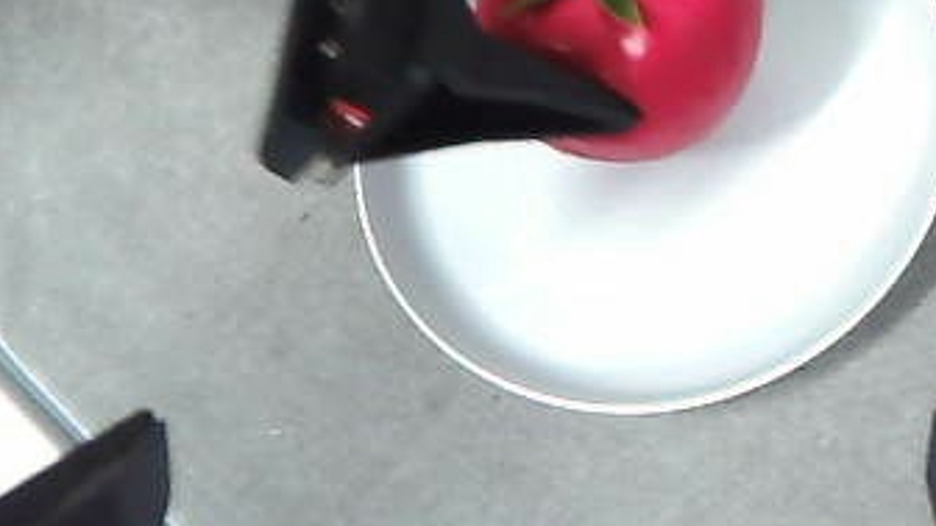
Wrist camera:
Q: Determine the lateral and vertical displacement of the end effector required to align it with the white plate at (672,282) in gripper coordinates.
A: Right by 36 mm, down by 100 mm.
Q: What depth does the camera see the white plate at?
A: 371 mm.
